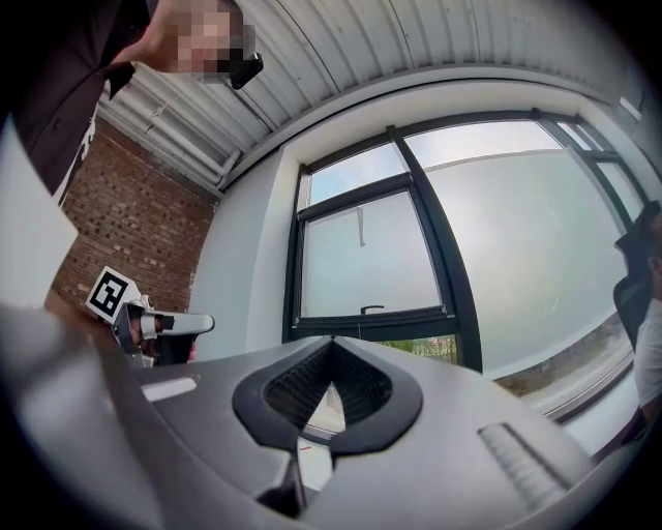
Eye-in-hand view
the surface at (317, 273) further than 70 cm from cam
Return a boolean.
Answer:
True
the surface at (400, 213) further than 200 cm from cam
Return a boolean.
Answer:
False
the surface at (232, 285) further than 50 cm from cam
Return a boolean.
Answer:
True
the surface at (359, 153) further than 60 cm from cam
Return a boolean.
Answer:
True
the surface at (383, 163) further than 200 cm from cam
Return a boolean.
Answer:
False
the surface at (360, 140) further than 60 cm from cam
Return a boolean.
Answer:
True
